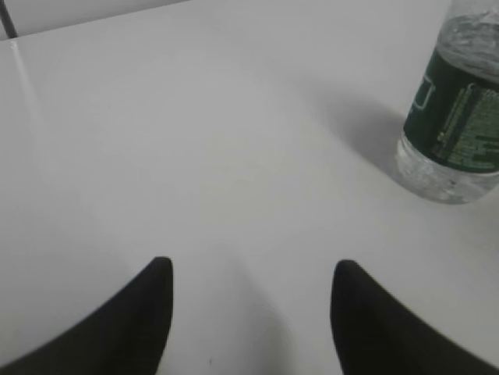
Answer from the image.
Identify whether the bottle at (456, 117) is left or right of the gripper in the image.
Right
What up/down adjustment of the end effector, in its own frame, centers it on the bottle at (456, 117)?
Up 3.1 centimeters
How much more forward travel do the fingers need to be level with the bottle at (456, 117)?
8.4 centimeters
